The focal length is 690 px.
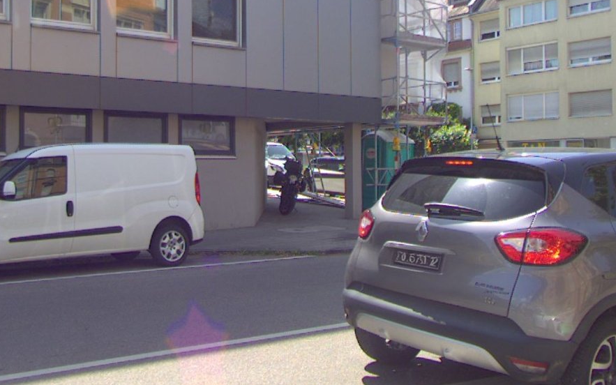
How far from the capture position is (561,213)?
4166 mm

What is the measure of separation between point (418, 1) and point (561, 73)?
29.6m

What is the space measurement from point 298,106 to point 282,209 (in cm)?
325

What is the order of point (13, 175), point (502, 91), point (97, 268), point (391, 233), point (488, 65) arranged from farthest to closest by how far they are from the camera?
point (488, 65) > point (502, 91) > point (97, 268) > point (13, 175) > point (391, 233)

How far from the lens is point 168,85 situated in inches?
545

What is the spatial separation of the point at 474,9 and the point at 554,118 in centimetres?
1092

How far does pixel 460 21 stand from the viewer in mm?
53384

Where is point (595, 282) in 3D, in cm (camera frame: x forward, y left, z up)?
(406, -151, -46)

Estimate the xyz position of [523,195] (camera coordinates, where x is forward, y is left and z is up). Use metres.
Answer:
(4.21, -1.20, -0.01)

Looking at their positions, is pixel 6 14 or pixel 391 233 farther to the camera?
pixel 6 14

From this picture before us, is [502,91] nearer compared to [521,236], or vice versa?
[521,236]

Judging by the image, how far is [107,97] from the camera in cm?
1295

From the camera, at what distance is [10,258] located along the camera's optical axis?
344 inches

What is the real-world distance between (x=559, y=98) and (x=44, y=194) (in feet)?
136

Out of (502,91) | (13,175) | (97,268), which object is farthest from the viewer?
(502,91)

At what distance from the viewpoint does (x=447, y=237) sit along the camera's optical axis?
424cm

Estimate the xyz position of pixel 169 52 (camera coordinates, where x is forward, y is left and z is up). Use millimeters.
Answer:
(13834, 2850, 2781)

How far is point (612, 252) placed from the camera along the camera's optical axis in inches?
168

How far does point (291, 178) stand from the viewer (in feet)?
61.5

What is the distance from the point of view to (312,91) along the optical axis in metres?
16.3

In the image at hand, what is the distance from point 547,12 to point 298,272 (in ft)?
136

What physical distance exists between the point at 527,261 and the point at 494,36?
1964 inches

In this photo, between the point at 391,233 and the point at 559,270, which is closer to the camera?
the point at 559,270
